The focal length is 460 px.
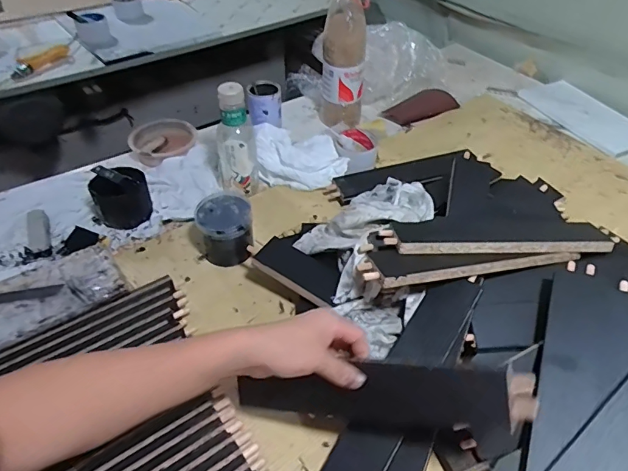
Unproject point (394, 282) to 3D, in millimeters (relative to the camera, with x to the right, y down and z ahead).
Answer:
(90, 52, 514)

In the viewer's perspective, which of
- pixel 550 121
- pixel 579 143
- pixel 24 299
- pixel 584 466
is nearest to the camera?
pixel 584 466

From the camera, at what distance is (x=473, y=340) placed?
1.791ft

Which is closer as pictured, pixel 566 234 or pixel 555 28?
pixel 566 234

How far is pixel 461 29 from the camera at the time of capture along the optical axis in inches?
54.31

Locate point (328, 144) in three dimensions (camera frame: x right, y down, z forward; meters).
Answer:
(0.027, -0.171, 0.855)

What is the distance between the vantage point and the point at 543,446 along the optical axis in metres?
0.440

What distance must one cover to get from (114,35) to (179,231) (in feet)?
2.833

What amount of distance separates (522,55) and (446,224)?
89.7cm

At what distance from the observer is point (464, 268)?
54.3cm

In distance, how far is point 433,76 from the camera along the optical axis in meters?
1.098

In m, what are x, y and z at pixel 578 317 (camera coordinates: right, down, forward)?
(0.293, 0.091, 0.505)

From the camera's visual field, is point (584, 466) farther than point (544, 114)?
No

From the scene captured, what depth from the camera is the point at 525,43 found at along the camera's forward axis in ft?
4.043

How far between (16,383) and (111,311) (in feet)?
0.703

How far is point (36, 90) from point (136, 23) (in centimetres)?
45.0

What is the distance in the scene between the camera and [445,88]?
111.2 centimetres

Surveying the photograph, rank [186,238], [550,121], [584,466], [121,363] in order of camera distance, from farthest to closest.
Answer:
1. [550,121]
2. [186,238]
3. [584,466]
4. [121,363]

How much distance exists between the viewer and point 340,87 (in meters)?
0.933

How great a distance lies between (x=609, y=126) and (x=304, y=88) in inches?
27.67

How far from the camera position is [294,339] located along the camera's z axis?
16.83 inches

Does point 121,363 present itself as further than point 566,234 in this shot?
No

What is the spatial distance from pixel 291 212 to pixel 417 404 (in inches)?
15.92
